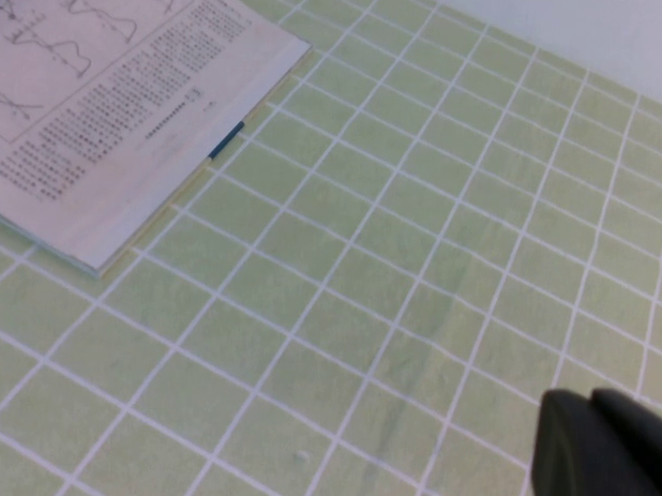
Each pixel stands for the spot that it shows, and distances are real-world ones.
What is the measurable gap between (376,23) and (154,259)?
0.973 ft

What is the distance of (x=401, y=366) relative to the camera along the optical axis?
35.5cm

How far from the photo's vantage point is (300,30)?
0.513 metres

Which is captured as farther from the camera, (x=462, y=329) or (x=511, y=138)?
(x=511, y=138)

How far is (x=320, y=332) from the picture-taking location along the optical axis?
356 millimetres

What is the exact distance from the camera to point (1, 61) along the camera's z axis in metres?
0.384

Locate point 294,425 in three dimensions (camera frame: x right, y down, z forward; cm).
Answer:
(-1.8, 8.8, 32.1)

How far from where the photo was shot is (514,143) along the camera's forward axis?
19.32 inches

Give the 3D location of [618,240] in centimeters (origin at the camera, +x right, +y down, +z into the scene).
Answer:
(19.8, -0.5, 45.4)

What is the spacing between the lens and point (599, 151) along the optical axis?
50.8 centimetres

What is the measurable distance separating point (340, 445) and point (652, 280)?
252 millimetres

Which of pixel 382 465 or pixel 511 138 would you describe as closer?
pixel 382 465

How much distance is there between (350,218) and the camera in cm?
41.1

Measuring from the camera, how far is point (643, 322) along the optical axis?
1.357ft

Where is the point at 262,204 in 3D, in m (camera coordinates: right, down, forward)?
(-0.042, -0.027, 0.401)

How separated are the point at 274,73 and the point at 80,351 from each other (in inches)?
9.72

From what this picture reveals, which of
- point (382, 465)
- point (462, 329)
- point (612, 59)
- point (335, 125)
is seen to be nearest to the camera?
point (382, 465)

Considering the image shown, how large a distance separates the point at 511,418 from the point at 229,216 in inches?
7.74

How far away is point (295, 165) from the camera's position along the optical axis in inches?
16.81

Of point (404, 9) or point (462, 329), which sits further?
point (404, 9)

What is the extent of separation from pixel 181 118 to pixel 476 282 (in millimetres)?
214

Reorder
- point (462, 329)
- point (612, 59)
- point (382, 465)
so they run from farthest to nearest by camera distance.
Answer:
1. point (612, 59)
2. point (462, 329)
3. point (382, 465)

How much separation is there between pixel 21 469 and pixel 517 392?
25.2 cm
